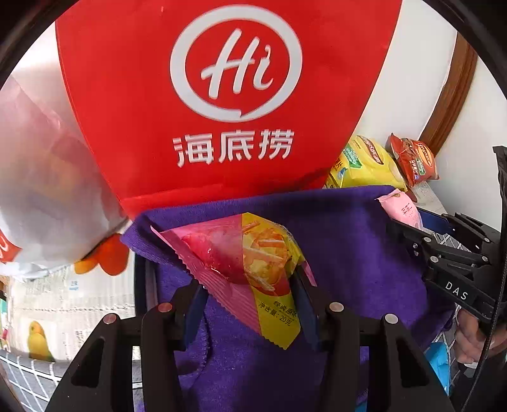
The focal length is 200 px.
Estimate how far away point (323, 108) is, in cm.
12.5
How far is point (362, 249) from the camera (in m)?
0.20
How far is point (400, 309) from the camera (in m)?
0.15
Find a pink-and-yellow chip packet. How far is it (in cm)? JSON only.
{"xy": [243, 258], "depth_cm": 9.7}
